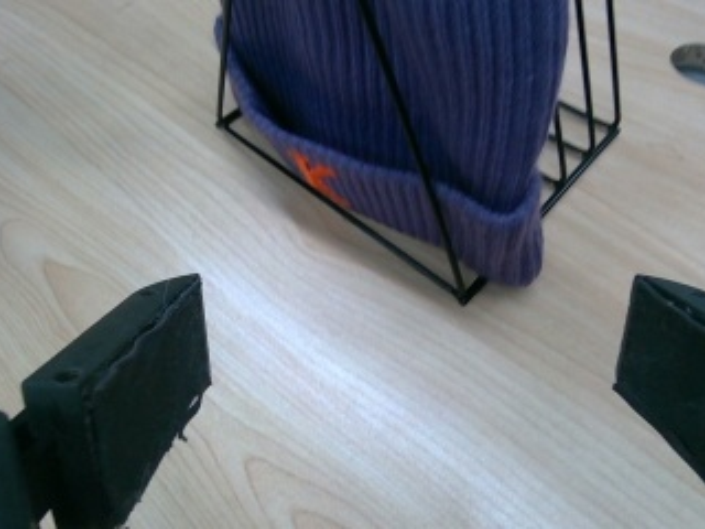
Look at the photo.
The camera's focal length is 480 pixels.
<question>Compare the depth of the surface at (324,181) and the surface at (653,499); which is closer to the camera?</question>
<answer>the surface at (653,499)</answer>
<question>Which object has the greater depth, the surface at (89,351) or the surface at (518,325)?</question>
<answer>the surface at (518,325)</answer>
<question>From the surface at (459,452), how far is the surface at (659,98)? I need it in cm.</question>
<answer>approx. 26.4 cm</answer>
